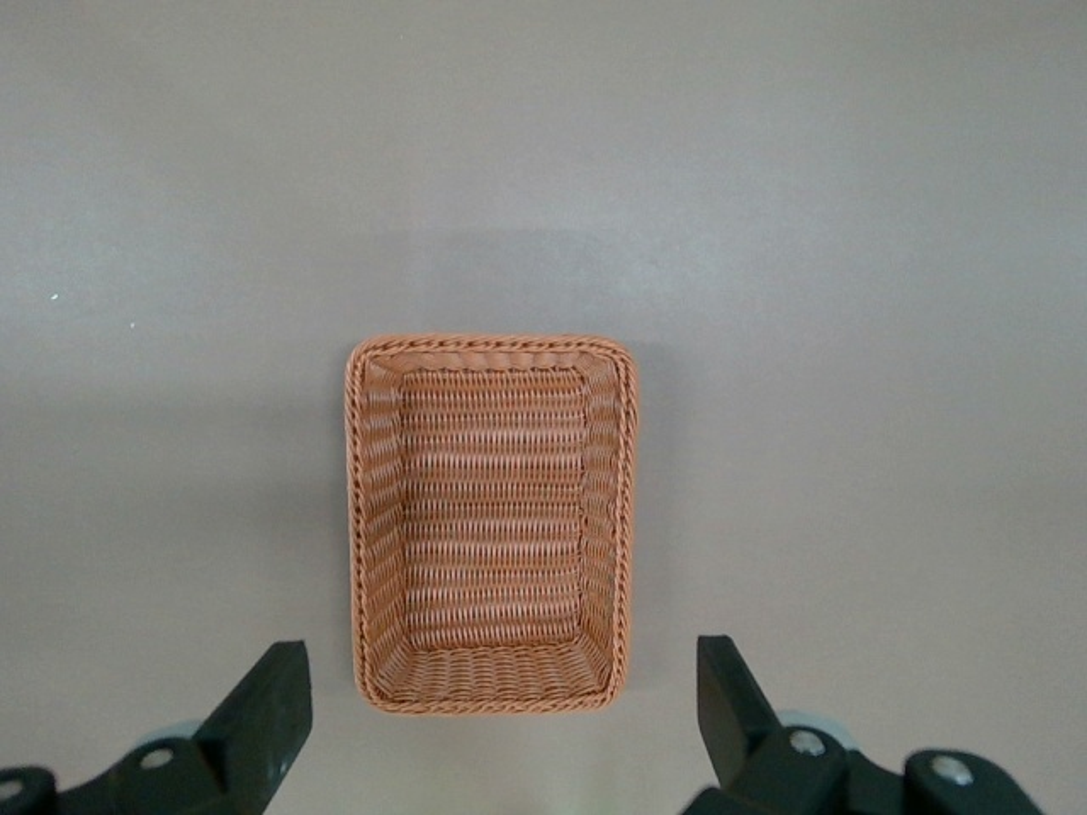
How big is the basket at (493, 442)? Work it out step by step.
Physical size ≈ 33.7 cm
Opposite edges: (490, 337), (490, 712)
Apparent size = 712 − 337 = 375 px
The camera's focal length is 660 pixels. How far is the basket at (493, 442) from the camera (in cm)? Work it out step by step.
Distance = focal length × physical size ÷ apparent size = 660 × 33.7 ÷ 375 = 59.3 cm
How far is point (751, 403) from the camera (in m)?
0.621
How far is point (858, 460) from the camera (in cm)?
63.2
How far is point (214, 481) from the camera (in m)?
0.612
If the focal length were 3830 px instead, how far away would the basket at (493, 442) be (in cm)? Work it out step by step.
Distance = focal length × physical size ÷ apparent size = 3830 × 33.7 ÷ 375 = 344.2 cm
